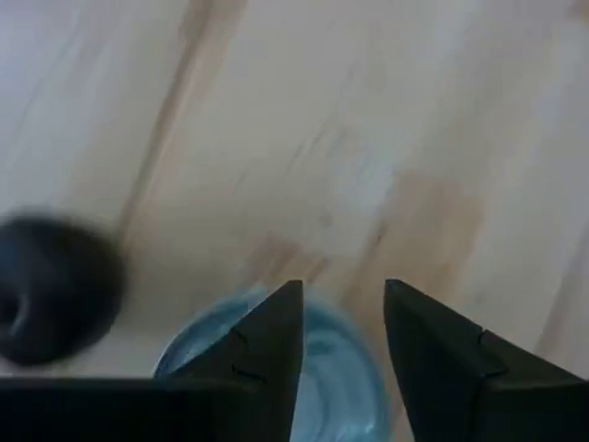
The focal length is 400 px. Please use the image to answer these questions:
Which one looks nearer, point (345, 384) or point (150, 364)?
point (345, 384)

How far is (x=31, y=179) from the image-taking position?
177mm

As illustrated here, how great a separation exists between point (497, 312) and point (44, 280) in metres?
0.18

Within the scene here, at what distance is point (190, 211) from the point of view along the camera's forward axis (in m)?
0.17

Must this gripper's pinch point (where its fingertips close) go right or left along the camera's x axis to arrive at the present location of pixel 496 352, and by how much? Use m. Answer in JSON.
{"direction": "right", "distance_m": 0.019}

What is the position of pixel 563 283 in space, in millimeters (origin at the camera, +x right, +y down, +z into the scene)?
(120, 28, 170)

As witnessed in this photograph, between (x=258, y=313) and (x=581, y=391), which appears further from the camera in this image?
(x=258, y=313)

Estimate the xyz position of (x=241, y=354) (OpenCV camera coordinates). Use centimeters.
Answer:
(-0.9, 2.2, 6.5)

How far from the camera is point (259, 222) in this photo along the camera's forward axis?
174mm

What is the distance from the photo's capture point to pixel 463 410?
0.06 meters

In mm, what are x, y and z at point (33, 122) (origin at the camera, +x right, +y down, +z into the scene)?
(-114, -43, 178)

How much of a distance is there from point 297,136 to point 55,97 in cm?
10.8

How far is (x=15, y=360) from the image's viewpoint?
13.0cm

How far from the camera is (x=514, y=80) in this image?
0.17 meters

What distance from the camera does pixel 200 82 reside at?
0.18 meters

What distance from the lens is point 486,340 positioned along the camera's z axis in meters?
0.07

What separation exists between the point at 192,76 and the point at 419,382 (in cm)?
15.3

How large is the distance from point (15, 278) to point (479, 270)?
176 millimetres

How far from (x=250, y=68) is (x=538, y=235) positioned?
0.482 feet

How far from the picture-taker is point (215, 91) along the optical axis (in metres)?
0.18

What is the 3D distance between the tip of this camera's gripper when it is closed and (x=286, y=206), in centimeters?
7.3

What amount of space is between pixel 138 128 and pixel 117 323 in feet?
0.28

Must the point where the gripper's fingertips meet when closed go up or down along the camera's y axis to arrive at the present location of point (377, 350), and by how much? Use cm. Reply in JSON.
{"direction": "down", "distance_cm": 3.7}

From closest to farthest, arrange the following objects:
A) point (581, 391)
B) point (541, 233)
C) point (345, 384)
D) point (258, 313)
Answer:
point (581, 391), point (258, 313), point (345, 384), point (541, 233)

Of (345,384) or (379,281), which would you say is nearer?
(345,384)

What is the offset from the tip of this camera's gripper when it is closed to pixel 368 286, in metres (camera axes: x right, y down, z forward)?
(0.018, 0.009, 0.064)

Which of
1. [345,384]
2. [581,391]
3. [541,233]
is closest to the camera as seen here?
[581,391]
